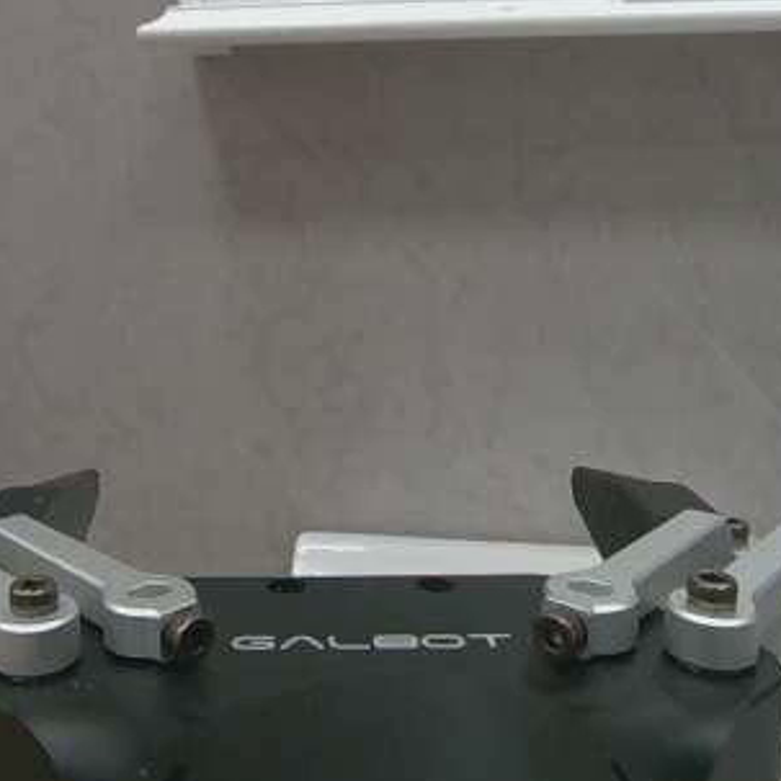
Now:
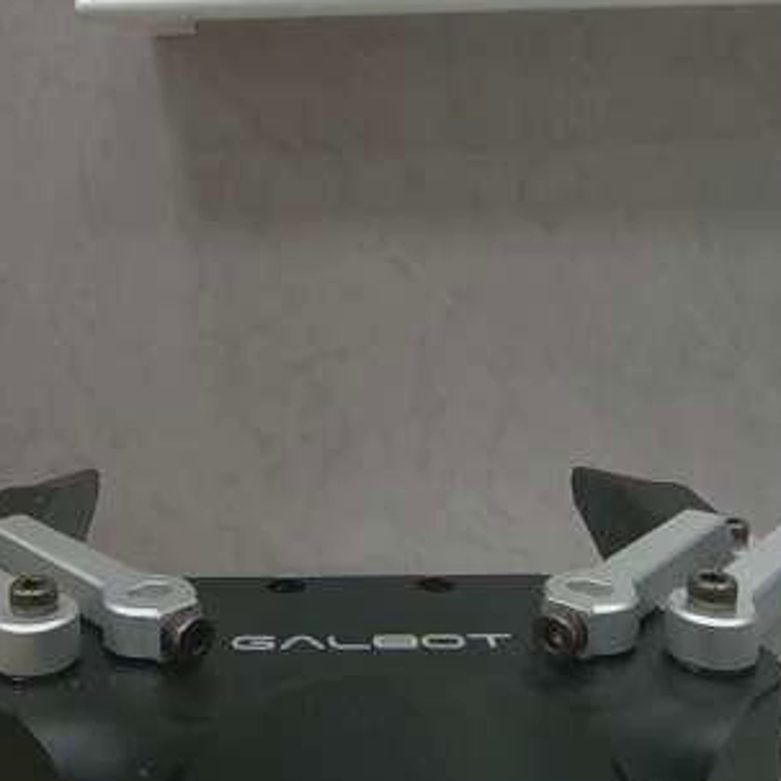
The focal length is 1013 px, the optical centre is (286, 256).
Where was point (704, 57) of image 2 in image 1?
[675, 77]
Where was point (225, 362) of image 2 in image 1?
[257, 343]
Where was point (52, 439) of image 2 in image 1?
[101, 414]
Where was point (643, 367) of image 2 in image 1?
[623, 345]
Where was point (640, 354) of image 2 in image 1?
[621, 334]
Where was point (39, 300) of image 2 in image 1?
[91, 290]
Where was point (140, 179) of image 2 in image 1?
[182, 182]
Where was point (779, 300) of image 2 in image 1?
[741, 286]
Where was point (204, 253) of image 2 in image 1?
[239, 248]
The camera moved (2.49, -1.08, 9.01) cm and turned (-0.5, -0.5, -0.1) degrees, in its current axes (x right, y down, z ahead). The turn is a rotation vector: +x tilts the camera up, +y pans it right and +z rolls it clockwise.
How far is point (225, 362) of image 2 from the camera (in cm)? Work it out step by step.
In image 1: (257, 343)
Lens distortion: small
Without the rotation = (257, 343) rotated by (0.5, 0.5, 0.1) degrees = (266, 334)
Disparity in x = 266 − 225 = 41 px
Pixels from centre = 266 − 286 = -20 px
Depth = (focal length × move right − pixels from centre × move ahead) ÷ disparity = (1013 × 2.49 − (-20) × 9.01) ÷ 41 = (2522.37 − (-180.2)) ÷ 41 = 2702.57 ÷ 41 = 65.9 cm
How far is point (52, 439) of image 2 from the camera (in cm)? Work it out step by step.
In image 1: (101, 414)
Lens distortion: small
Without the rotation = (101, 414) rotated by (0.5, 0.5, 0.1) degrees = (110, 404)
Disparity in x = 110 − 52 = 58 px
Pixels from centre = 110 − 286 = -176 px
Depth = (focal length × move right − pixels from centre × move ahead) ÷ disparity = (1013 × 2.49 − (-176) × 9.01) ÷ 58 = (2522.37 − (-1585.76)) ÷ 58 = 4108.13 ÷ 58 = 70.8 cm
